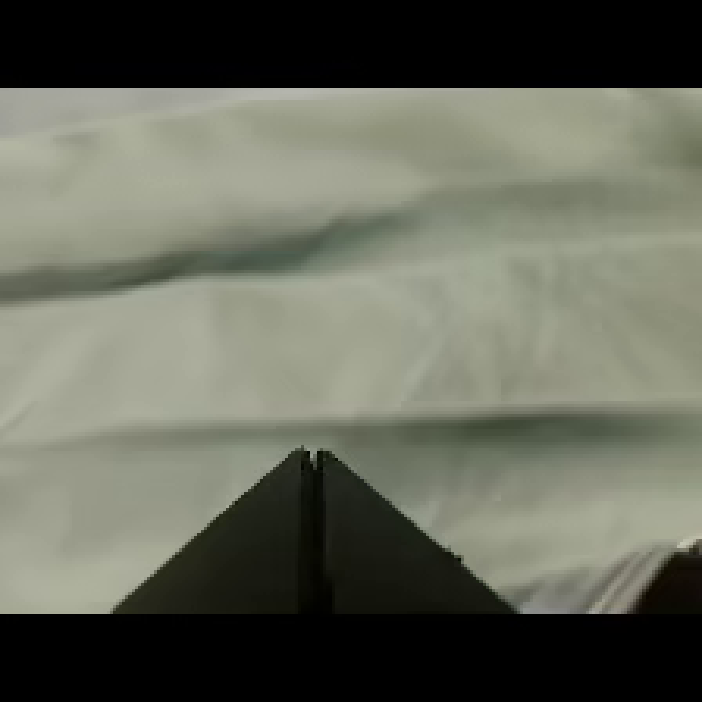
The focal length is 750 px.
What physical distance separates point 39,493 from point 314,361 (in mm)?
117

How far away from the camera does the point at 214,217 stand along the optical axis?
26.8cm

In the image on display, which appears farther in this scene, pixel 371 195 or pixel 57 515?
pixel 371 195

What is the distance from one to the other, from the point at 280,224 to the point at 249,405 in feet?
0.231

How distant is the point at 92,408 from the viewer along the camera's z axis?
9.72 inches

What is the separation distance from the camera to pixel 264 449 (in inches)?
11.59

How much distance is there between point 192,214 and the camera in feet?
0.861

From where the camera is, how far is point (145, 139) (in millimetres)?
249

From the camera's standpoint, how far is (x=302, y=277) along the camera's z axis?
0.296m

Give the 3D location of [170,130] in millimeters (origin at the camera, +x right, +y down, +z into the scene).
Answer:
(-53, -79, 254)

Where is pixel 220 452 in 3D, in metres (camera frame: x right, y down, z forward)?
(-0.040, 0.034, 0.281)

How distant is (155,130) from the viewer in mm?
251

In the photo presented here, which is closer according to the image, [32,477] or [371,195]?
[32,477]

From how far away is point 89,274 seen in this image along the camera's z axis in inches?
9.49

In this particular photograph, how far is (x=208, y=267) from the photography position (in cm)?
26.9

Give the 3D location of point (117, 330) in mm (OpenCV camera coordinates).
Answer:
(-69, -11, 249)

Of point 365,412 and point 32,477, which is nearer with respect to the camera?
point 32,477

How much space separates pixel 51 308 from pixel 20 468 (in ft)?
0.166

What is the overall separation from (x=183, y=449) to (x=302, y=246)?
0.298ft

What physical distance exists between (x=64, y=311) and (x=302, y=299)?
0.095 m

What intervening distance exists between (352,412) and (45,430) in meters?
0.131
